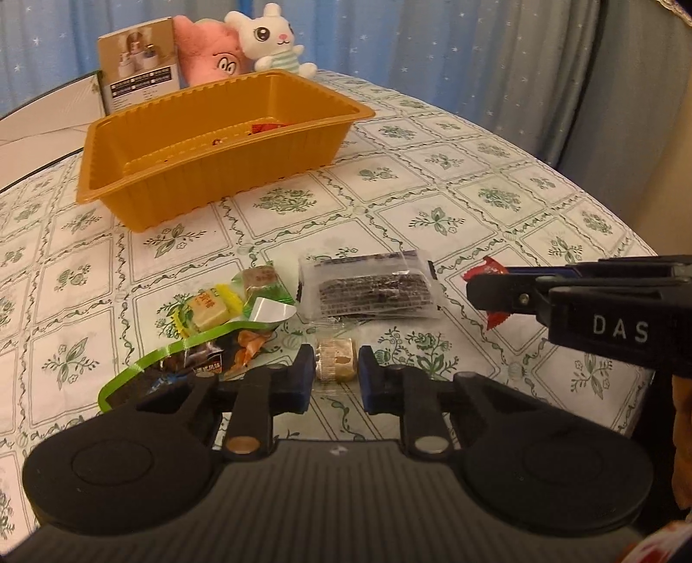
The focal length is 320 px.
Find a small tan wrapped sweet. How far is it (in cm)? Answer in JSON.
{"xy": [336, 366], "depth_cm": 14.9}
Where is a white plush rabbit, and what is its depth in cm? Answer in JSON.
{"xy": [272, 37], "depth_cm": 44.5}
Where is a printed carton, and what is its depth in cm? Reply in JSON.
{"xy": [138, 60], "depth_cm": 36.6}
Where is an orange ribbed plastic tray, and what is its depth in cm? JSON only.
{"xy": [207, 173], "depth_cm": 23.8}
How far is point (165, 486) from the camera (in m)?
0.043
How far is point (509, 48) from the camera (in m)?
0.801
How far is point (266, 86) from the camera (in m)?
0.380
